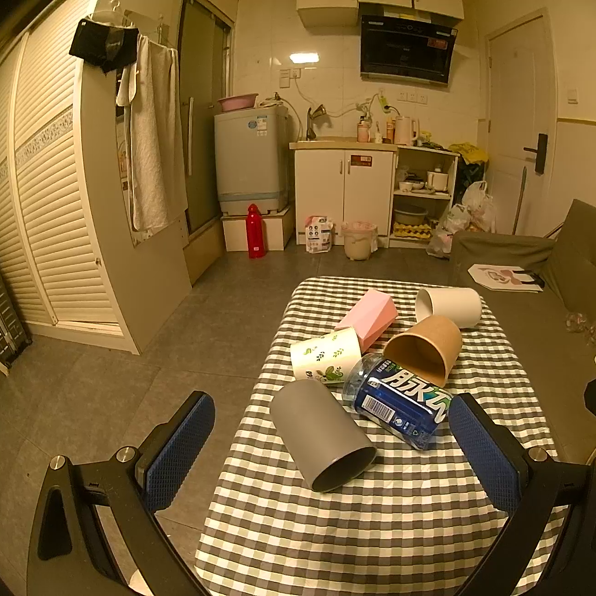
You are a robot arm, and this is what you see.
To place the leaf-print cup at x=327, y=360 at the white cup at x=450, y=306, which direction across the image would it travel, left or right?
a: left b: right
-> b
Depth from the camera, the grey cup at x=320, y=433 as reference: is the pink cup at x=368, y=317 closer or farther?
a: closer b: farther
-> b
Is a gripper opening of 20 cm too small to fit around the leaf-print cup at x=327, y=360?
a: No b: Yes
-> a
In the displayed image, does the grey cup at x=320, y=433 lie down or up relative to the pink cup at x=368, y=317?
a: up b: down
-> b
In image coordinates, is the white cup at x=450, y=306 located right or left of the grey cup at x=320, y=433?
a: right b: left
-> a
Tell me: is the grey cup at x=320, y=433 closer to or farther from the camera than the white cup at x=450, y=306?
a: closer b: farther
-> a
